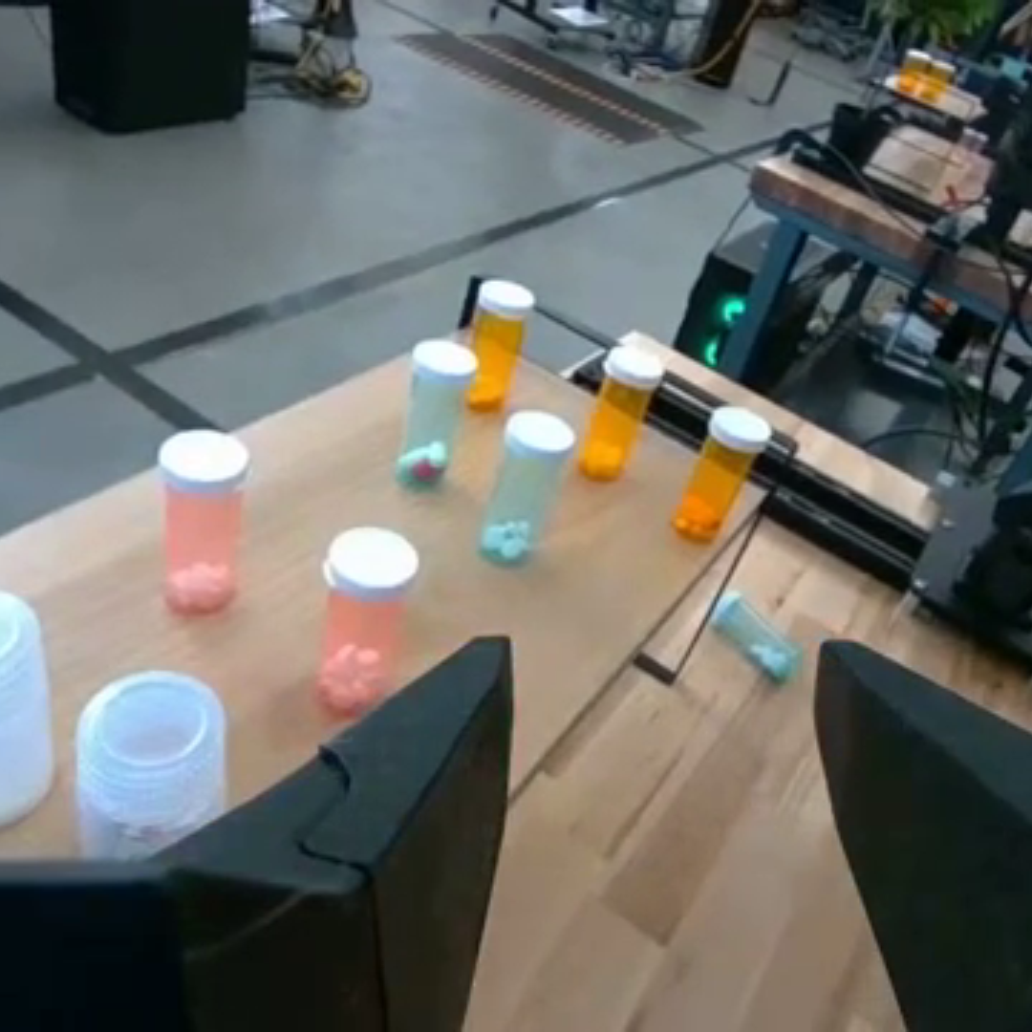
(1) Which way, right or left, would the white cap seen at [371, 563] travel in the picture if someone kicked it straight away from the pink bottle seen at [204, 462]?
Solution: Right
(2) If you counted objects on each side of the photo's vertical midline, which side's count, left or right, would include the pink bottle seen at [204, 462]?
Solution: Left
